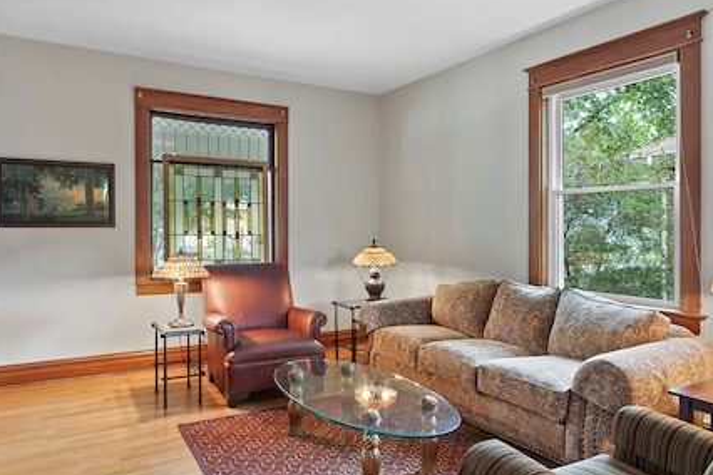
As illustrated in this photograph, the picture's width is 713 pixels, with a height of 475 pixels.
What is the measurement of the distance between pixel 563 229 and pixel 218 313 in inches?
108

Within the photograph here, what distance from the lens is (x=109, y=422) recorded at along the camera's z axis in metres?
3.52

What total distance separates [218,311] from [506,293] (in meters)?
2.24

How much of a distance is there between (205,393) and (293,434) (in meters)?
1.15

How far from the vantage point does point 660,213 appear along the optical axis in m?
3.26

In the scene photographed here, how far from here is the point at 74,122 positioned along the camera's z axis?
441cm

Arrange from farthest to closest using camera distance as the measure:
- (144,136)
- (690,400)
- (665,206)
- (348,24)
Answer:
1. (144,136)
2. (348,24)
3. (665,206)
4. (690,400)

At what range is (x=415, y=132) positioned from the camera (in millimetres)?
5299

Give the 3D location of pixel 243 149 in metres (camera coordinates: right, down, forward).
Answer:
(-1.11, -0.87, 5.21)

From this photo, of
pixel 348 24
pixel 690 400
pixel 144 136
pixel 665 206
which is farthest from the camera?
pixel 144 136

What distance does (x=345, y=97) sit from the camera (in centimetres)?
570

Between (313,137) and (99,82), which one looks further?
(313,137)

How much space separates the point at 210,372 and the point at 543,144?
10.2ft

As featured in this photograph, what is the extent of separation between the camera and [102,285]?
4568mm

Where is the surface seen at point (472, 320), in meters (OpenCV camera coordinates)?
(0.87, 0.61, 3.93)

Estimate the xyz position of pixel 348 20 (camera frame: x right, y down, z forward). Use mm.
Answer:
(-52, -1567, 3794)

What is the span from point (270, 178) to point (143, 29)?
5.97 feet

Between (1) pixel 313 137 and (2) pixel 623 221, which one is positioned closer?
(2) pixel 623 221

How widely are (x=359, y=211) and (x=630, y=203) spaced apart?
2.93 meters

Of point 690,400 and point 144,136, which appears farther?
point 144,136

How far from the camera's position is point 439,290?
4316mm

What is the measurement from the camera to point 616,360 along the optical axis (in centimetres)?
246

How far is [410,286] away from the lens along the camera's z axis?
540 centimetres
